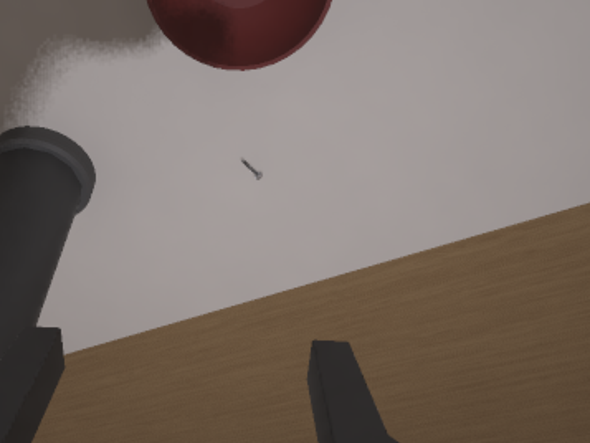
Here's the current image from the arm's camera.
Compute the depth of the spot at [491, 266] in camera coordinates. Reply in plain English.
Its depth is about 151.7 centimetres.
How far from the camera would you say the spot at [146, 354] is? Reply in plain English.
Depth: 173.7 centimetres.
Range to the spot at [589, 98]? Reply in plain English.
Estimated at 40.2 centimetres.
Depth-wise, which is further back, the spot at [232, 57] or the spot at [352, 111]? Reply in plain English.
The spot at [352, 111] is more distant.
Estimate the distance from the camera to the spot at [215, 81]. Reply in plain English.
That's 36.0 centimetres.
